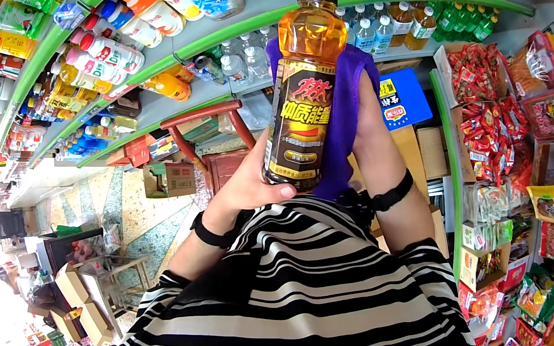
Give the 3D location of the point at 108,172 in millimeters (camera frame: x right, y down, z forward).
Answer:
(-1411, -10, 1583)

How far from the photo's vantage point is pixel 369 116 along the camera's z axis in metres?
0.233

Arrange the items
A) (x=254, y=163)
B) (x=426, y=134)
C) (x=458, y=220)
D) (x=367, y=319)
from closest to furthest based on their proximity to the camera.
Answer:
(x=367, y=319) → (x=254, y=163) → (x=458, y=220) → (x=426, y=134)

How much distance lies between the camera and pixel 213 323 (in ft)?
0.623

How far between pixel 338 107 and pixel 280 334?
22.1 cm

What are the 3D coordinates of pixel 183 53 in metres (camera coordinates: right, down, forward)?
(-0.227, -0.296, 0.484)

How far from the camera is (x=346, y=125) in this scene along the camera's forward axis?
23.1 cm

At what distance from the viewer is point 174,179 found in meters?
1.220

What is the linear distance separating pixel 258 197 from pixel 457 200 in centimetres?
83.3

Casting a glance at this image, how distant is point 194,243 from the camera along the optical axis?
0.322 metres

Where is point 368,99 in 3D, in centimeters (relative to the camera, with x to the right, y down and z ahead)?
(9.5, -7.6, 21.9)

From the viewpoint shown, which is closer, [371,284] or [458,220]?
[371,284]

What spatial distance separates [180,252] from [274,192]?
0.201 metres

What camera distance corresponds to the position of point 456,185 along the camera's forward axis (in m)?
0.687

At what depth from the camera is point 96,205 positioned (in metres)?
1.630

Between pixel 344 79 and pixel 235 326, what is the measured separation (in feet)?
0.842

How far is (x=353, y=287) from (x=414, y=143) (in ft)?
2.908

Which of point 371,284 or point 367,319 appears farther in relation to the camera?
point 371,284

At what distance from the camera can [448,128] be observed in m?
0.681

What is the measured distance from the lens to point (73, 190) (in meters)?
1.710

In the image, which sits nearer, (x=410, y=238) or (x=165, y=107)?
(x=410, y=238)

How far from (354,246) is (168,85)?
0.777m

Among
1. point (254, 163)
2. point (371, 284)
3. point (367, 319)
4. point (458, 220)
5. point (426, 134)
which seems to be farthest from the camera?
point (426, 134)
